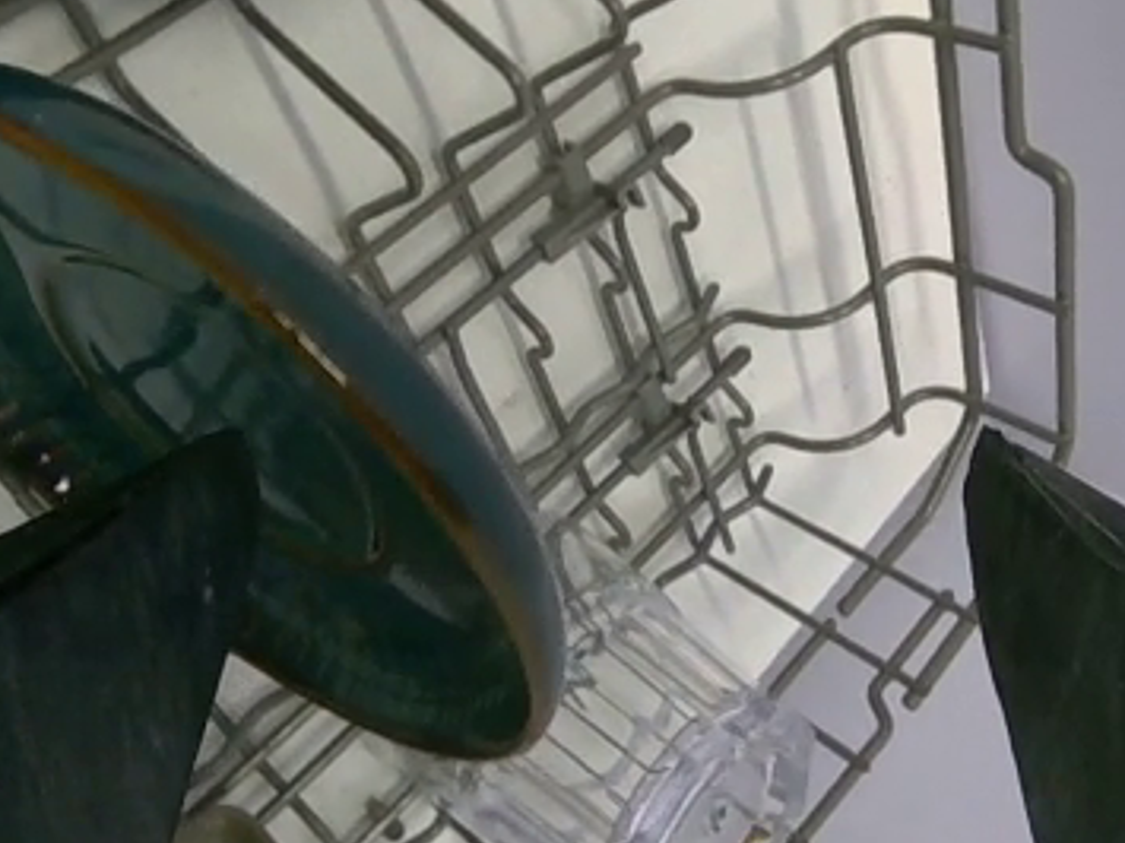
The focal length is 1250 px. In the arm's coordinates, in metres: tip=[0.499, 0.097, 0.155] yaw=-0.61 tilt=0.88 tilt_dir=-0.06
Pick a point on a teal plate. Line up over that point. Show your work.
Teal plate: at (87, 283)
Going straight down, the gripper lands at: (104, 183)
Offset right in the picture ≈ -0.025 m
Offset up in the picture ≈ 0.004 m
Picture right, in the arm's axes = (cos(yaw), sin(yaw)) = (cos(-0.61), sin(-0.61)) = (0.820, -0.573)
Picture up, in the arm's axes = (-sin(yaw), cos(yaw)) = (0.573, 0.820)
Move = offset right × picture right + offset up × picture up = -0.025 × (0.820, -0.573) + 0.004 × (0.573, 0.820) = (-0.018, 0.018) m
Goal = tip + move = (0.499, 0.097) + (-0.018, 0.018) = (0.481, 0.115) m
Length of the move = √((-0.018)² + 0.018²) = 0.025 m
Lined up already (within 0.02 m)? 0.025 ≥ 0.02, so no
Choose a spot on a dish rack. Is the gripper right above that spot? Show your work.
Dish rack: at (556, 188)
Going straight down, the gripper lands at: (104, 183)
Offset right in the picture ≈ 0.112 m
Offset up in the picture ≈ -0.031 m
Picture right, in the arm's axes = (cos(yaw), sin(yaw)) = (cos(-0.61), sin(-0.61)) = (0.820, -0.573)
Picture up, in the arm's axes = (-sin(yaw), cos(yaw)) = (0.573, 0.820)
Move = offset right × picture right + offset up × picture up = 0.112 × (0.820, -0.573) + (-0.031) × (0.573, 0.820) = (0.074, -0.090) m
Goal = tip + move = (0.499, 0.097) + (0.074, -0.090) = (0.573, 0.007) m
Length of the move = √(0.074² + (-0.090)²) = 0.117 m
Lined up (within 0.02 m)? 0.117 ≥ 0.02, so no
